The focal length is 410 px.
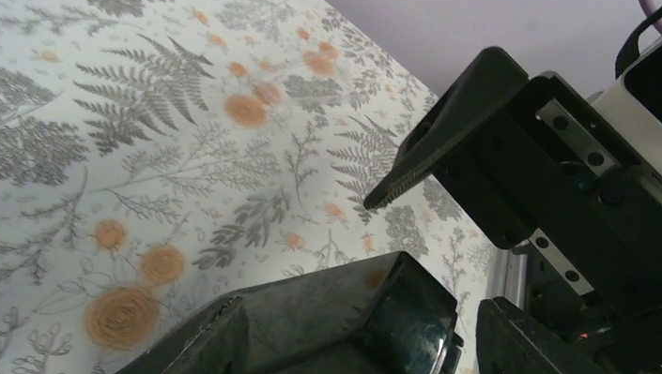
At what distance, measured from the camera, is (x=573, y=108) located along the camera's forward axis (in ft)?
0.522

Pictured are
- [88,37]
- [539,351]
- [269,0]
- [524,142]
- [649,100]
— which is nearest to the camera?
[539,351]

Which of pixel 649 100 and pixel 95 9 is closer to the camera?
pixel 649 100

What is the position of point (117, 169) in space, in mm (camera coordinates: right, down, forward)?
(-157, -13, 309)

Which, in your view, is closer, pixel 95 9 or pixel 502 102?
pixel 502 102

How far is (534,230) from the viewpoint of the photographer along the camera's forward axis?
0.177 m

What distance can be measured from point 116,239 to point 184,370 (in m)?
0.247

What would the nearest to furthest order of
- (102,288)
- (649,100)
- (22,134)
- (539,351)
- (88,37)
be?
(539,351) < (649,100) < (102,288) < (22,134) < (88,37)

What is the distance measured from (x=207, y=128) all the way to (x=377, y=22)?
401mm

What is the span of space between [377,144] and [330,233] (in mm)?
151

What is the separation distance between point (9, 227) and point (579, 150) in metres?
0.313

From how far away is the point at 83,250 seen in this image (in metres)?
0.268

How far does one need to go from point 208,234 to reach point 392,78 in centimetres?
37.4

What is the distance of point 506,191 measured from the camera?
18.1 cm

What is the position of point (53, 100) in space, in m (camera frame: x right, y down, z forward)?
(-0.207, -0.065, 0.312)

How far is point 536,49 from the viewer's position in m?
0.578

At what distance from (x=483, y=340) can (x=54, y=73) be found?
1.192 feet

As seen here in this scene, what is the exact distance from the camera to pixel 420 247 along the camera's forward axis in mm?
422

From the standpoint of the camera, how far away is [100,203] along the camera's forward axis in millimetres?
289

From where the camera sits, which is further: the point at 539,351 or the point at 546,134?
the point at 546,134

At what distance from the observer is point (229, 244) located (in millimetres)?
320

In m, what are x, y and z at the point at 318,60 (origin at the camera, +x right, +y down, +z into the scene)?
(-0.015, -0.160, 0.510)

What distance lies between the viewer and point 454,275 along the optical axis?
16.71 inches
